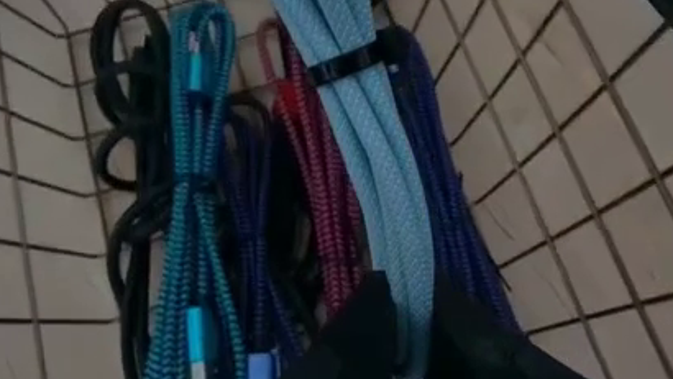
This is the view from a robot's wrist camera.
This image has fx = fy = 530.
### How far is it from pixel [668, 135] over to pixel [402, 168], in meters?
0.198

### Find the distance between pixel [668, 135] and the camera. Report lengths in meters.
0.231

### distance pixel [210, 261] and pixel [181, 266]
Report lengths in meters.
0.010

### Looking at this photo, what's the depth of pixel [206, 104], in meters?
0.207

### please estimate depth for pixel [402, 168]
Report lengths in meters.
0.090

